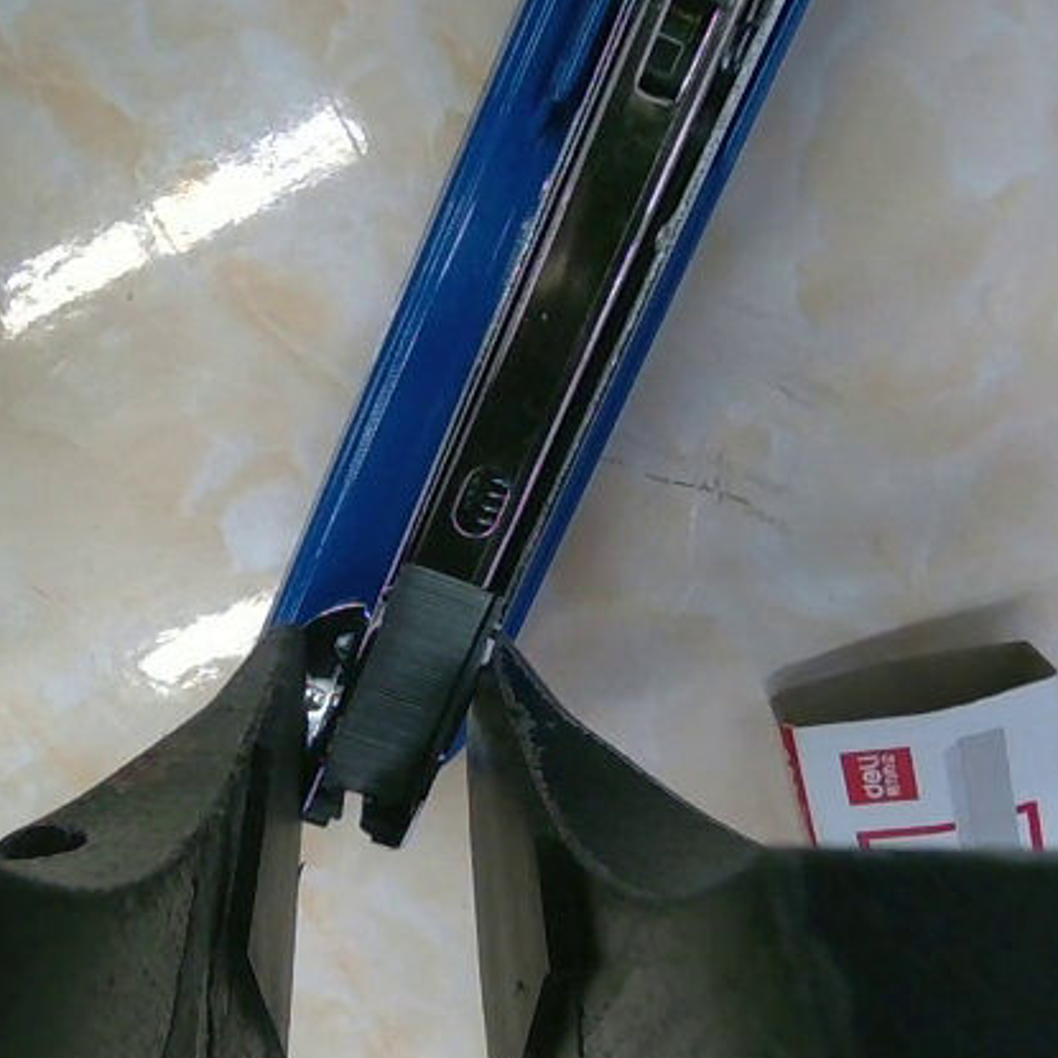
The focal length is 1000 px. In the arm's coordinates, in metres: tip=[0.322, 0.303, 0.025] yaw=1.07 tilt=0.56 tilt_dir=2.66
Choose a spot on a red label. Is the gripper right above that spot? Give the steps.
Red label: pixel (875, 773)
Going straight down, the gripper lands at: (395, 648)
Error right in the picture ≈ 0.073 m
Error up in the picture ≈ -0.018 m
Picture right, in the arm's axes = (cos(yaw), sin(yaw)) = (cos(1.07), sin(1.07)) = (0.480, 0.877)
Picture up, in the arm's axes = (-sin(yaw), cos(yaw)) = (-0.877, 0.480)
Move = error right · picture right + error up · picture up = 0.073 · (0.480, 0.877) + (-0.018) · (-0.877, 0.480) = (0.051, 0.055) m
Target = tip + move = (0.322, 0.303) + (0.051, 0.055) = (0.373, 0.358) m
Distance to move = √(0.051² + 0.055²) = 0.075 m
Lined up (within 0.02 m)? 0.075 ≥ 0.02, so no
